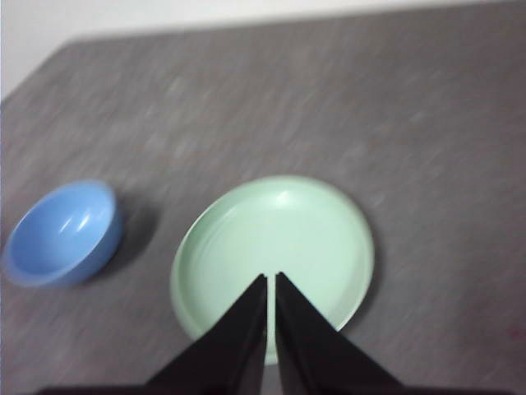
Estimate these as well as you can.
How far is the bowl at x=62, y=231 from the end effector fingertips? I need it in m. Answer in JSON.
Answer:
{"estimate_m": 0.440}
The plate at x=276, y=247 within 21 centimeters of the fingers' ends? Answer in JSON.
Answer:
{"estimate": false}
